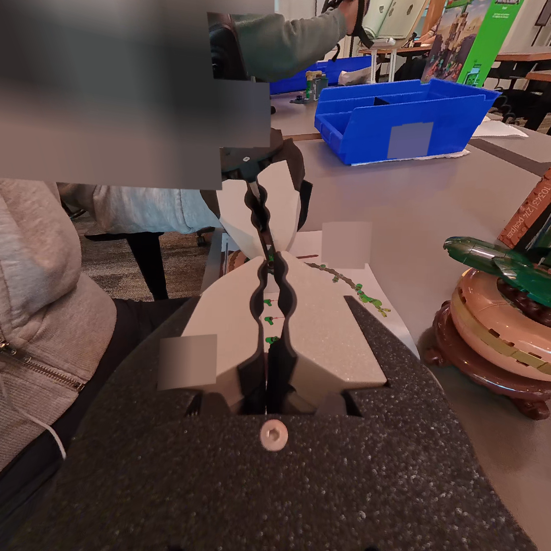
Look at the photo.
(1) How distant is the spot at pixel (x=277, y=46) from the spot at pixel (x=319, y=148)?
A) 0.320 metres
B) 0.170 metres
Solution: A
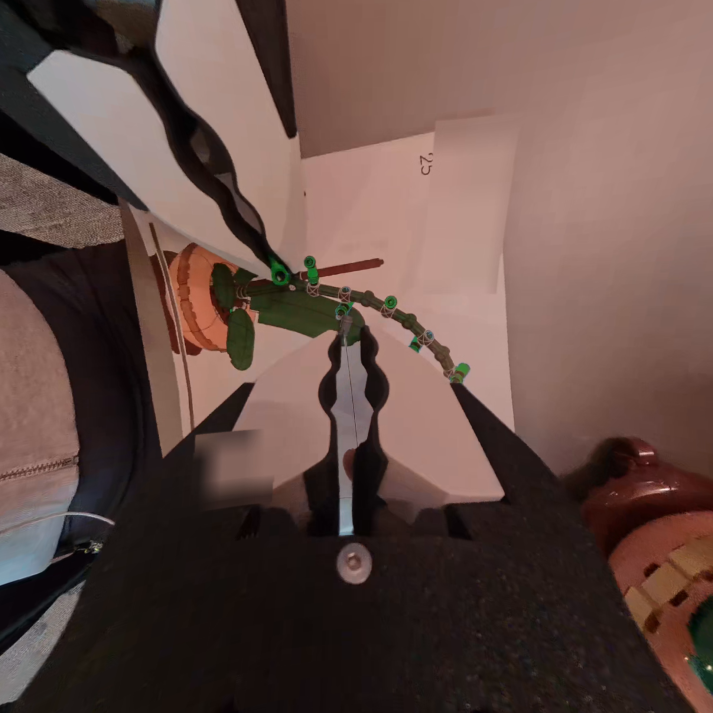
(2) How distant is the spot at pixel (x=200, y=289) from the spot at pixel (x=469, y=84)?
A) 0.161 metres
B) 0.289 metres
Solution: A
